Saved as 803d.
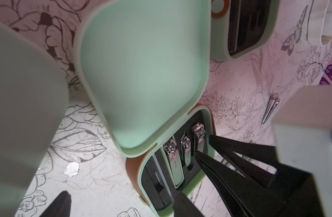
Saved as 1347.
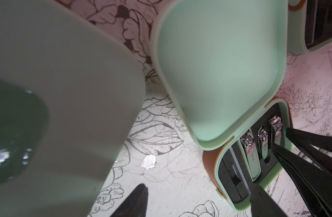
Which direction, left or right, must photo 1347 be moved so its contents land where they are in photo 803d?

Left.

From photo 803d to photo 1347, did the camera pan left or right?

Left.

